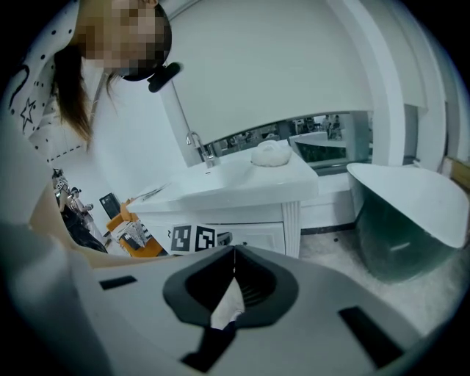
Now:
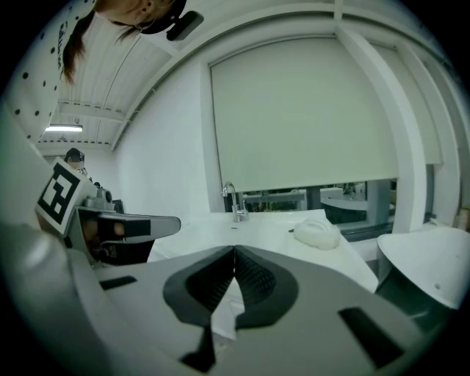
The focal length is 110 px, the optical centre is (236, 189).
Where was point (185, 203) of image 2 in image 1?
[165, 167]
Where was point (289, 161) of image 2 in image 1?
[251, 101]
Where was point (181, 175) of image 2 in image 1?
[154, 142]
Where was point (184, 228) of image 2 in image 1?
[167, 186]
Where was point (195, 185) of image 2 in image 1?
[168, 147]
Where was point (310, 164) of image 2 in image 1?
[272, 101]
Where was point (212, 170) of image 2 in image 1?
[181, 129]
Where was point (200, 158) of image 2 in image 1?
[165, 120]
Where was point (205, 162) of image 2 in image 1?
[171, 123]
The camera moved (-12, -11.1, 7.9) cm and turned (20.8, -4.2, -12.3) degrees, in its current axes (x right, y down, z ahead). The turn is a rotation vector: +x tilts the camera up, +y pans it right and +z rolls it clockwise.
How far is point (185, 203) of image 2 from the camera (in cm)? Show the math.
Match in image 1: (165, 167)
Lens distortion: too large to triangulate
Depth by eye ≈ 93.6 cm
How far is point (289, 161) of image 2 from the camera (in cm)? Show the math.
Match in image 1: (251, 101)
Lens distortion: too large to triangulate
Depth by eye ≈ 73.4 cm
